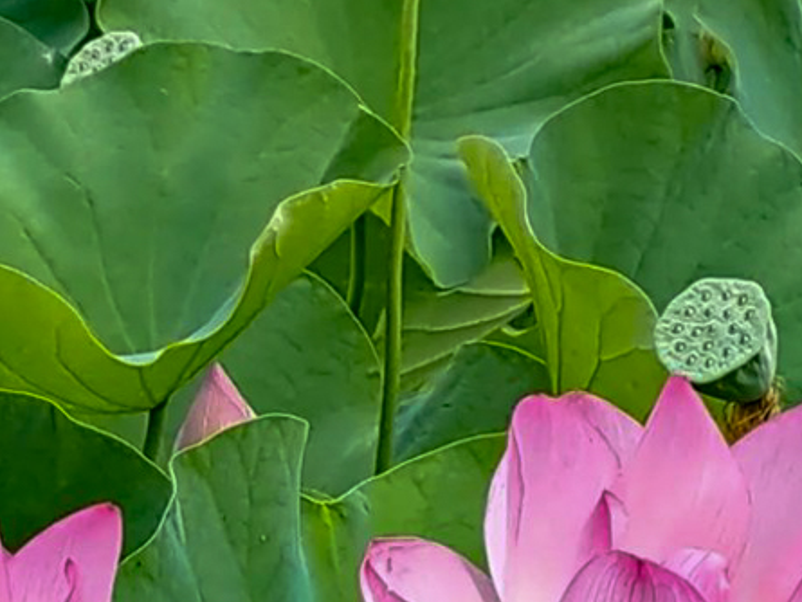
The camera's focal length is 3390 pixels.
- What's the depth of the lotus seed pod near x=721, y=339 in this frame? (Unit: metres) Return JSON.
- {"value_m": 1.442}
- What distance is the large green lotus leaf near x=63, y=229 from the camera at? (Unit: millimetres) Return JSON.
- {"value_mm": 1665}
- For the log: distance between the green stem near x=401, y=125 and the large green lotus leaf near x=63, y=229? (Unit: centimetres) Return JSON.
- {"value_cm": 26.1}
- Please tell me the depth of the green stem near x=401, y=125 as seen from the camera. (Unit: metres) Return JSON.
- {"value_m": 1.852}
